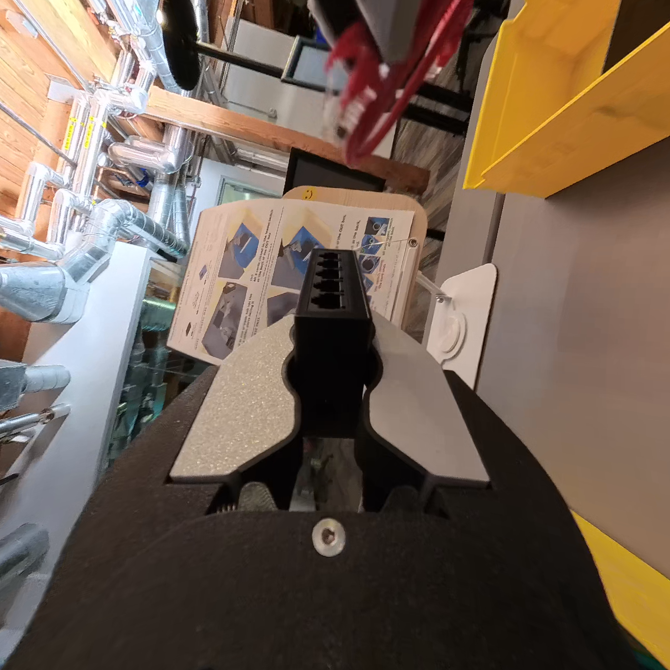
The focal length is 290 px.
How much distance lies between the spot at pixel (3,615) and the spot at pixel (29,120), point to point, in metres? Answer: 3.97
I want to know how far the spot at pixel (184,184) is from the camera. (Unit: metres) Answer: 3.41
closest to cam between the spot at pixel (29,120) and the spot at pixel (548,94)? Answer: spot at pixel (548,94)
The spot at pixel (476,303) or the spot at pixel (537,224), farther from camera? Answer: spot at pixel (476,303)
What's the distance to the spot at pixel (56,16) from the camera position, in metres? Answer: 1.86
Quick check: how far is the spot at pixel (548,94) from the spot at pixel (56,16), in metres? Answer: 3.10
